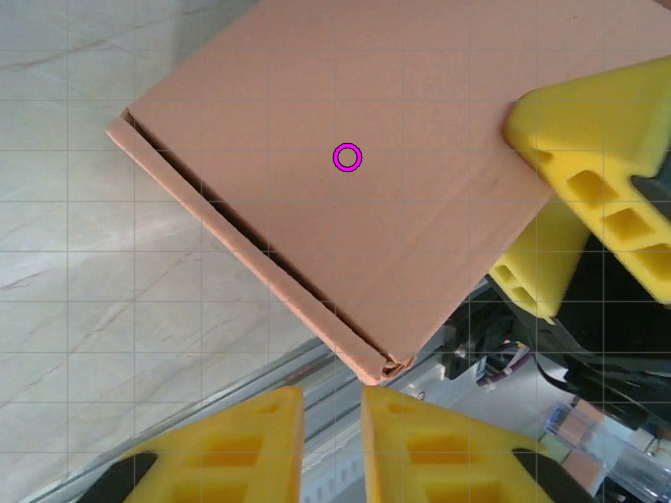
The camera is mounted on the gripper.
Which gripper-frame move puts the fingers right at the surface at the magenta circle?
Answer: right: 4 mm; up: 48 mm; forward: 38 mm
